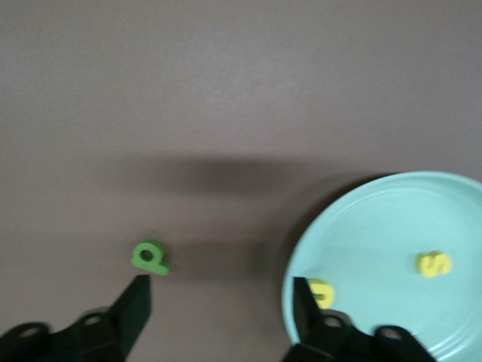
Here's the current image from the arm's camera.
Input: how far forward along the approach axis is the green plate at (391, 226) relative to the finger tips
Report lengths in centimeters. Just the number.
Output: 7.6
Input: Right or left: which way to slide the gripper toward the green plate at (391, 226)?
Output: right
